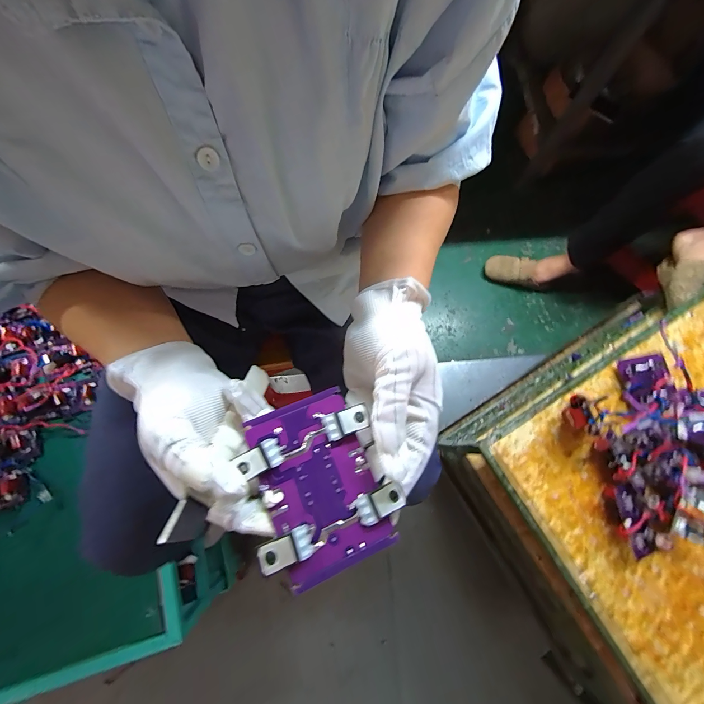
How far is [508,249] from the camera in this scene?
1200 millimetres

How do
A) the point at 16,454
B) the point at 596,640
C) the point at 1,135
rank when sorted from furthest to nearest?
the point at 16,454 > the point at 596,640 > the point at 1,135

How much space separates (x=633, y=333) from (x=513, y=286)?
469mm

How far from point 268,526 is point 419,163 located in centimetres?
29.8

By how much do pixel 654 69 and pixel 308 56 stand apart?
5.477 feet

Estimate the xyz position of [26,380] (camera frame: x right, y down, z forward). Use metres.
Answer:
(-0.657, 0.057, 0.640)

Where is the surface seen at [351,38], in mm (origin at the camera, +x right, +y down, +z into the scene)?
(0, -158, 160)

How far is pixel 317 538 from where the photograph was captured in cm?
18.1

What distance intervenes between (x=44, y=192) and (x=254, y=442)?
18.7 centimetres

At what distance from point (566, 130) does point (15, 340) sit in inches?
64.00

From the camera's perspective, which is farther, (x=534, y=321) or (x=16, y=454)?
(x=534, y=321)

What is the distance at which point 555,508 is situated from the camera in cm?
50.8

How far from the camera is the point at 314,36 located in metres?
0.160

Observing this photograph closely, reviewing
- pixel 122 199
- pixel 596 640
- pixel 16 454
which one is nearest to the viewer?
pixel 122 199

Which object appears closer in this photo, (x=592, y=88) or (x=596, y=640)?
(x=596, y=640)

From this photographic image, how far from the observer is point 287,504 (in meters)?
0.186

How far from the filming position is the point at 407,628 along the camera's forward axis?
868 millimetres

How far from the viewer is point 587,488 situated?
1.693 ft

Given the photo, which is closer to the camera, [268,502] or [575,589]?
[268,502]

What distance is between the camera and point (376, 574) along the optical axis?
36.62 inches

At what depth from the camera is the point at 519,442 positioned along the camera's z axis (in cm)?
53.2

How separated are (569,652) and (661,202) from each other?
50.63 inches

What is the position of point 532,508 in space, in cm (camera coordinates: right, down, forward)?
(28.7, 25.0, 50.5)
